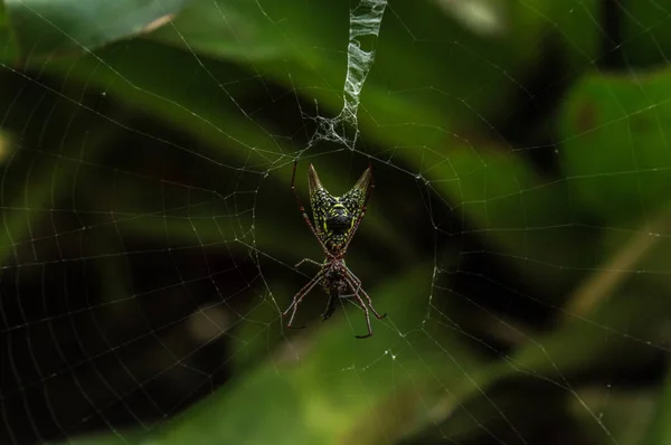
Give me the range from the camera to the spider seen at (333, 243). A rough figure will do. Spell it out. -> four inches
